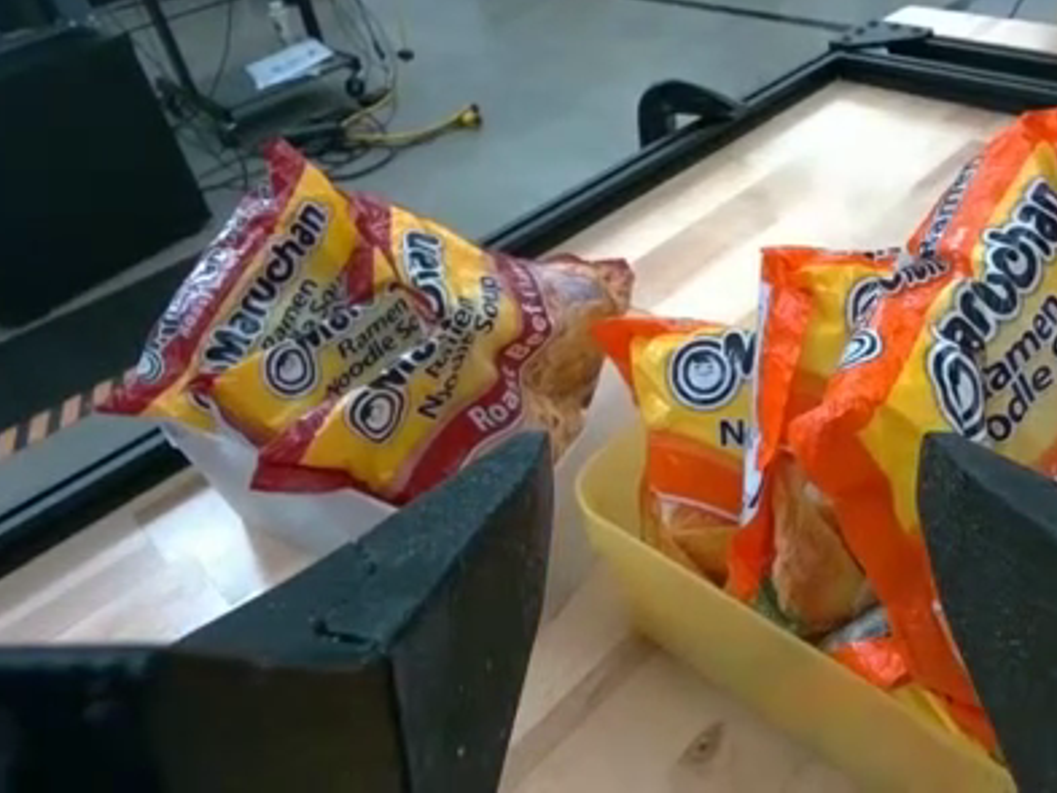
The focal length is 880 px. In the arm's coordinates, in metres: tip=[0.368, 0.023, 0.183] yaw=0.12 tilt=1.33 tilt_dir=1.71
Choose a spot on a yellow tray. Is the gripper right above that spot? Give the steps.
Yellow tray: pixel (706, 633)
Going straight down, the gripper lands: below the image
Gap right in the image: about -0.006 m
Gap up in the image: about 0.085 m
Image right, in the arm's axes = (cos(yaw), sin(yaw)) = (cos(0.12), sin(0.12)) = (0.993, 0.120)
Image up, in the arm's axes = (-sin(yaw), cos(yaw)) = (-0.120, 0.993)
Move = gap right * image right + gap up * image up = -0.006 * (0.993, 0.120) + 0.085 * (-0.120, 0.993) = (-0.016, 0.084) m
Goal = tip + move = (0.368, 0.023) + (-0.016, 0.084) = (0.352, 0.107) m
Distance to move = sqrt((-0.016)^2 + 0.084^2) = 0.086 m
Lined up (within 0.02 m)? 0.086 >= 0.02, so no
